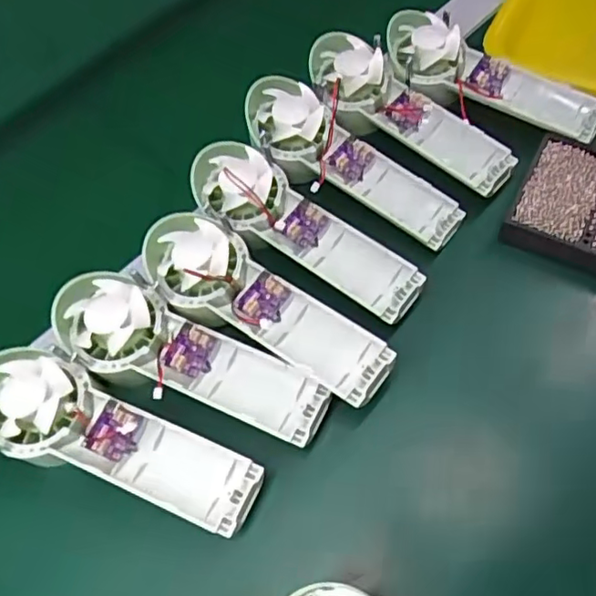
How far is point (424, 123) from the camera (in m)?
0.426
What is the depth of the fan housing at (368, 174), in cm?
43.2
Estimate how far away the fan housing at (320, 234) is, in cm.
40.1
